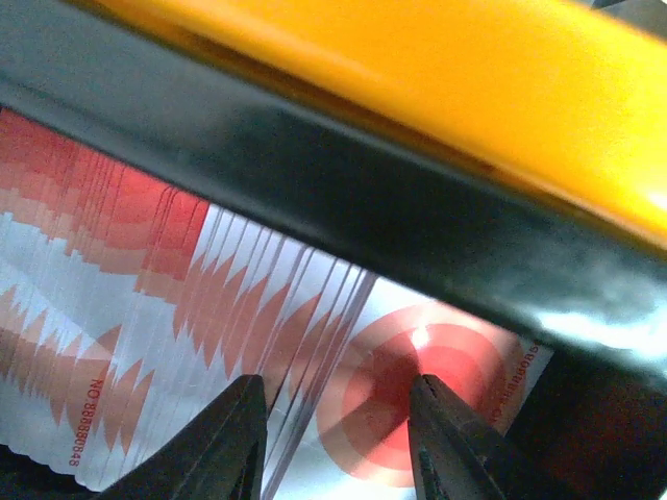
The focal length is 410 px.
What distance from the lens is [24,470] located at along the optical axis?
0.096 meters

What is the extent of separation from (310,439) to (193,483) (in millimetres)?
47

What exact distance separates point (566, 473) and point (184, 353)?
91mm

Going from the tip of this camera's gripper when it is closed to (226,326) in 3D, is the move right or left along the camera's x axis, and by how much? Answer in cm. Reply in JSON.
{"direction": "left", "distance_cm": 2.5}

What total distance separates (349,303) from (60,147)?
69 millimetres

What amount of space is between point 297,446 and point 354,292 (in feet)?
0.133

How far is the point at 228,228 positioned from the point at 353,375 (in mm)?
44

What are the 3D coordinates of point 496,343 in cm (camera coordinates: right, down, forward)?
(3.9, 2.2, 9.6)

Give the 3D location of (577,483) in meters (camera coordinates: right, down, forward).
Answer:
(0.055, 0.051, 0.089)

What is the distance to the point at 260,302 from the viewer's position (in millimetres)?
91

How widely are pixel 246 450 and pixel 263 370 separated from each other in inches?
0.86

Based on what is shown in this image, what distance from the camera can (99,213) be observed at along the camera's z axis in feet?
0.280

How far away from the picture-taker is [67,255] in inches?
3.41

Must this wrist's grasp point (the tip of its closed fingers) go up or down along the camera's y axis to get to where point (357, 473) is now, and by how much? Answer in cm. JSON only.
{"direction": "down", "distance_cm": 2.0}

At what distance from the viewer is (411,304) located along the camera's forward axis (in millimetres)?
92

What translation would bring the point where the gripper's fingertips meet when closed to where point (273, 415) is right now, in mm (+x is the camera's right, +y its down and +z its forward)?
(-15, 4, 0)

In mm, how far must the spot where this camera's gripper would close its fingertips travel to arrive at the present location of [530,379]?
48

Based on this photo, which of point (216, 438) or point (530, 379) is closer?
point (216, 438)

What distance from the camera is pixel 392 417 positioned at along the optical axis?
99mm

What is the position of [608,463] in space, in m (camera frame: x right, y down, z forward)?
(0.059, 0.045, 0.085)

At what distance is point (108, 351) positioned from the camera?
9.1 cm

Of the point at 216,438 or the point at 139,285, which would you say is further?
the point at 139,285

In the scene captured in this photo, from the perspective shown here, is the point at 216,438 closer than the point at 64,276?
Yes

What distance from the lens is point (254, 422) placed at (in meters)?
0.079

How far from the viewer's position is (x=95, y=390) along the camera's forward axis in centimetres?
9.2
